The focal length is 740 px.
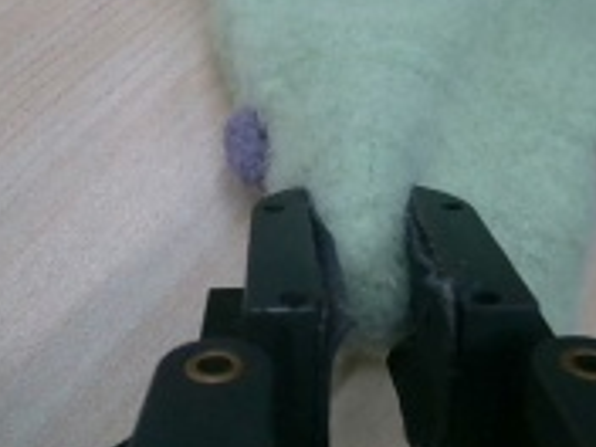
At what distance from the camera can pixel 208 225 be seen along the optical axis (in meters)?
0.126

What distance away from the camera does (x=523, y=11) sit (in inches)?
4.93

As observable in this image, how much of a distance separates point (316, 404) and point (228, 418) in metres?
0.014

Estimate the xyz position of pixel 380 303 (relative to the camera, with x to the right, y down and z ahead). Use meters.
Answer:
(0.010, 0.010, 0.090)

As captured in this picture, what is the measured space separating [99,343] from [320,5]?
0.062 m

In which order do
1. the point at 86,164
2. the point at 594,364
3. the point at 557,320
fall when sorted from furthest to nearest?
the point at 86,164, the point at 557,320, the point at 594,364

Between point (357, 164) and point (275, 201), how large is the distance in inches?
0.45

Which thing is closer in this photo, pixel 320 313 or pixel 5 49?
pixel 320 313

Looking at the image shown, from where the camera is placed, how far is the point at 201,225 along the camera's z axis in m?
0.126

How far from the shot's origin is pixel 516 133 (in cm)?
10.9

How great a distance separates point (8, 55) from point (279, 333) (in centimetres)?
9.0

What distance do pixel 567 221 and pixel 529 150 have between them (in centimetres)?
1.2

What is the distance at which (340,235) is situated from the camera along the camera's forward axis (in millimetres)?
92

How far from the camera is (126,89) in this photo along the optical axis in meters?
0.134

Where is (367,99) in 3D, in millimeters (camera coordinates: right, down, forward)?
(9, -17, 99)

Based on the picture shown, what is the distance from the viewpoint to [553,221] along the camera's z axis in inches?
4.12

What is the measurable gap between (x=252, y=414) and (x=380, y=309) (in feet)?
0.109

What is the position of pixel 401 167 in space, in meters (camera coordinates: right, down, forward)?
(0.013, -0.007, 0.096)

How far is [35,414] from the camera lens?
4.29 inches

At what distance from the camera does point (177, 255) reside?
123 millimetres

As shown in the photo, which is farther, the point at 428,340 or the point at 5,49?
the point at 5,49

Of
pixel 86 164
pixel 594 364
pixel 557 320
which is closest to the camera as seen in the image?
pixel 594 364
